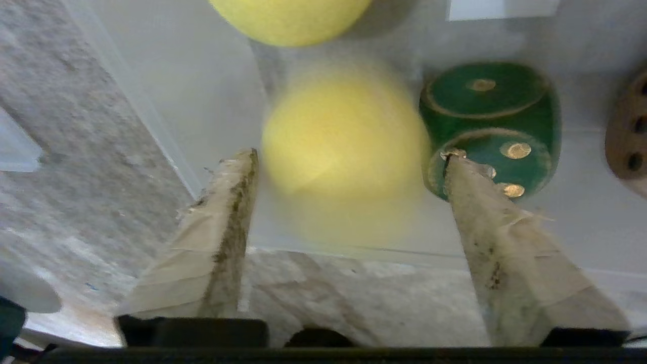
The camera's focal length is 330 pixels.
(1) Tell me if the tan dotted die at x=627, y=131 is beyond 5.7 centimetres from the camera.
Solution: Yep.
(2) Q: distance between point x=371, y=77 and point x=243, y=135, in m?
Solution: 0.100
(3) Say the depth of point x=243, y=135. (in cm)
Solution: 22.5
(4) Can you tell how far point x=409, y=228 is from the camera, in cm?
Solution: 24.8
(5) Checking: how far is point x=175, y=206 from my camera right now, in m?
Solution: 0.311
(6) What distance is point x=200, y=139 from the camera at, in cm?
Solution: 23.8
